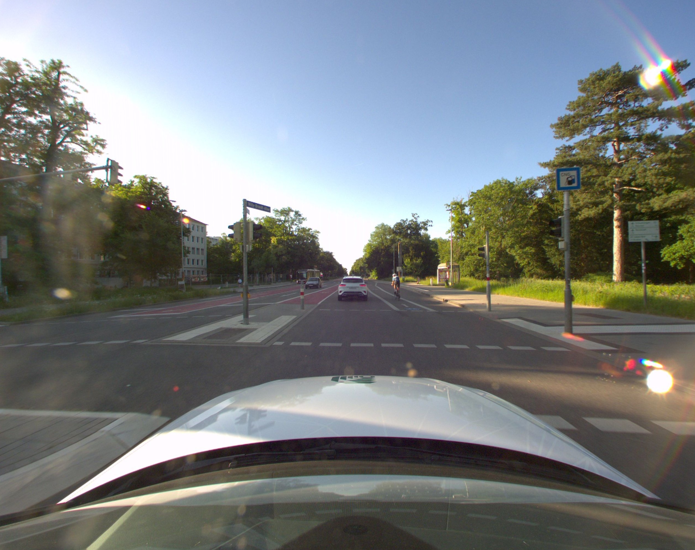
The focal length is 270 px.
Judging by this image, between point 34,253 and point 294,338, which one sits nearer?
point 294,338

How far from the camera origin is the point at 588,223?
132ft

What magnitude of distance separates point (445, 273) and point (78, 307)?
34.5 m

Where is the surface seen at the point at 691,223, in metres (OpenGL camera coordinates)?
(36.97, 5.43, -28.33)

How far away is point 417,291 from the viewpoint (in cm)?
2499

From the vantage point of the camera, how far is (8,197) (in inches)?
686

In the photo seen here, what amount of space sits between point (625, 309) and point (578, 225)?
149ft

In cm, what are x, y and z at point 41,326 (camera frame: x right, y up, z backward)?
(-1209, -201, -1065)

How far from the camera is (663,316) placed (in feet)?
28.0

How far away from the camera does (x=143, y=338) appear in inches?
270

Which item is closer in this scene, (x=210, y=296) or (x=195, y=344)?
(x=195, y=344)

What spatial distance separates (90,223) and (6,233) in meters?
4.43

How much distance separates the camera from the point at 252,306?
44.7ft

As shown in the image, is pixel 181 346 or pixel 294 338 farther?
pixel 294 338

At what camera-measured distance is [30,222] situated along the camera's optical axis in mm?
18234

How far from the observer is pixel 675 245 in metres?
30.3

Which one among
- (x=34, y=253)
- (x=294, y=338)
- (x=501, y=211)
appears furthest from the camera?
(x=501, y=211)

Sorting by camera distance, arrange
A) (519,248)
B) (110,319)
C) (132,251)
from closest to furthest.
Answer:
(110,319), (132,251), (519,248)

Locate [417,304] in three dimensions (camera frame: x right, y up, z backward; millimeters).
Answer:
(3723, -1550, -14088)

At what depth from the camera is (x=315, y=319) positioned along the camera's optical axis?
9.32m

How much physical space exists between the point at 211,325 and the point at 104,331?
329cm

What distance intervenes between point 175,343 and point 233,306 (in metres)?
8.19

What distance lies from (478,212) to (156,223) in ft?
154
